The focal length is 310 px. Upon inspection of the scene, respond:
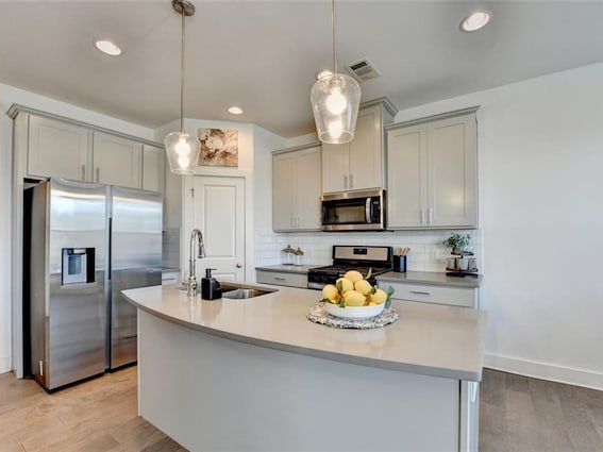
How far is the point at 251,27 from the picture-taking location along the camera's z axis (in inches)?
82.2

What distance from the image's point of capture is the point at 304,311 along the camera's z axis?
1.60m

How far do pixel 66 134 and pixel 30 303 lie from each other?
5.27 ft

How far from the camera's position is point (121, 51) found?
238cm

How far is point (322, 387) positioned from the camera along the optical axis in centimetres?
123

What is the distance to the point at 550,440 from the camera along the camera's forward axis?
1845 millimetres

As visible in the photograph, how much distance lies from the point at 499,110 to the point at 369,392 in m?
2.92

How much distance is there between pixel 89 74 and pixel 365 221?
2799 mm

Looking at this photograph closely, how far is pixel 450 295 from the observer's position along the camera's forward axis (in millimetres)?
2558

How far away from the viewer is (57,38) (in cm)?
226

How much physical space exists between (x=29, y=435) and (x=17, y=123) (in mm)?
2538

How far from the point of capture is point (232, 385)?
1.51m

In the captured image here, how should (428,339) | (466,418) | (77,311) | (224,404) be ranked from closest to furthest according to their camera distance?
(466,418)
(428,339)
(224,404)
(77,311)

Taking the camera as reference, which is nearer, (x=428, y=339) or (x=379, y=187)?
(x=428, y=339)

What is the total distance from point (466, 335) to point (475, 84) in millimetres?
2573

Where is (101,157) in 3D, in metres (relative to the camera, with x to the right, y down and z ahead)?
(-2.08, -0.71, 3.35)

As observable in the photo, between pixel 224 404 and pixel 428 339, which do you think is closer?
pixel 428 339

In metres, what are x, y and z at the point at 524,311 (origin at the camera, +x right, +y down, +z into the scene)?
(2.01, 0.77, 2.72)

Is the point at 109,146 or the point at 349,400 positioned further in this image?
the point at 109,146

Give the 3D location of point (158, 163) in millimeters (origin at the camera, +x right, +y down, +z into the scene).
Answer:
(-1730, -765, 3881)

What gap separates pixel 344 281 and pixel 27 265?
313 centimetres

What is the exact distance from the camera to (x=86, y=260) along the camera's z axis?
9.39 feet

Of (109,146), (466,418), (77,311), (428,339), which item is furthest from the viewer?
(109,146)
